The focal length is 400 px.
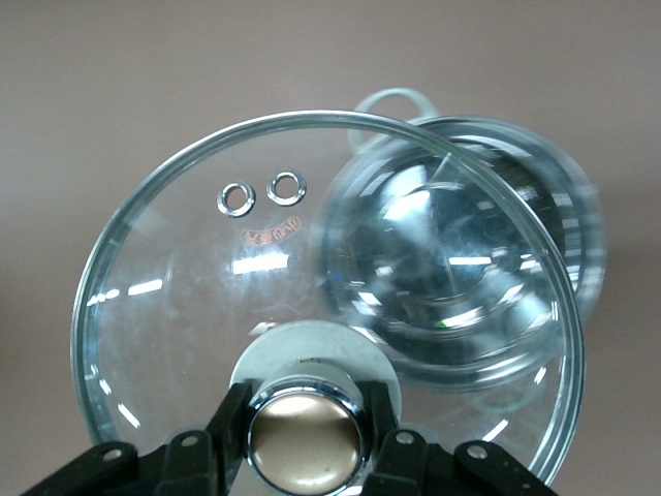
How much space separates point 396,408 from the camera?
154 millimetres

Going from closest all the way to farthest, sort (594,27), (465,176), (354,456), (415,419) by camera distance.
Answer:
1. (354,456)
2. (465,176)
3. (415,419)
4. (594,27)

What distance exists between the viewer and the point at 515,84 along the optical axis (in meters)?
0.43

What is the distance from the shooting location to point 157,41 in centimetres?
46.5

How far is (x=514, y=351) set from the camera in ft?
0.65

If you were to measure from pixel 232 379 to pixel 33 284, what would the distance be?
0.53 metres

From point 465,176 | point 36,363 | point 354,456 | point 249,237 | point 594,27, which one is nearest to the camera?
point 354,456

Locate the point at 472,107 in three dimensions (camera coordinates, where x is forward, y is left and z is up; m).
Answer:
(0.437, -0.152, 0.159)

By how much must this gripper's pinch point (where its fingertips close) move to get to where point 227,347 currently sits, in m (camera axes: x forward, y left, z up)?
(0.042, 0.044, 0.013)

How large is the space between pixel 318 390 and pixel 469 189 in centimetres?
11.6

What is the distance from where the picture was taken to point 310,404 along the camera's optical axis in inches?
5.04

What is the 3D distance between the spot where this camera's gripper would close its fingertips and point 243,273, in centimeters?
7.6

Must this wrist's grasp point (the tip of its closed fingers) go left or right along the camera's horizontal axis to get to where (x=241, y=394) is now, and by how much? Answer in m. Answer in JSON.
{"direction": "left", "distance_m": 0.024}

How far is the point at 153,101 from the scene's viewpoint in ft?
1.56

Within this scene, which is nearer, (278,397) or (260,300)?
(278,397)

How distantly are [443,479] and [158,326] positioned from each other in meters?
0.16

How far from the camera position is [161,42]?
464mm

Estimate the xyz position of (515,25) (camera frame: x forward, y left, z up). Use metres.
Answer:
(0.418, -0.192, 0.240)

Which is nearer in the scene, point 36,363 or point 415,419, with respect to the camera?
point 415,419

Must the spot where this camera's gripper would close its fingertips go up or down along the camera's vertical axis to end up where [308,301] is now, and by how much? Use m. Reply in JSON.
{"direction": "up", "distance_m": 0.036}

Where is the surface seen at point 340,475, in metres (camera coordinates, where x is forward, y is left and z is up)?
(0.127, -0.002, -0.071)

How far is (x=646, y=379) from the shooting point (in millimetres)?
465

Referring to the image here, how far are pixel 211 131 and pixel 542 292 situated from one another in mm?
412

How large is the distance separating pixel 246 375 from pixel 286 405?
0.03 metres

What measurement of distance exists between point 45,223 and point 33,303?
0.12m

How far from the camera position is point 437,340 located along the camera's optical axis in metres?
0.21

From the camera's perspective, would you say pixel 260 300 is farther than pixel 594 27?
No
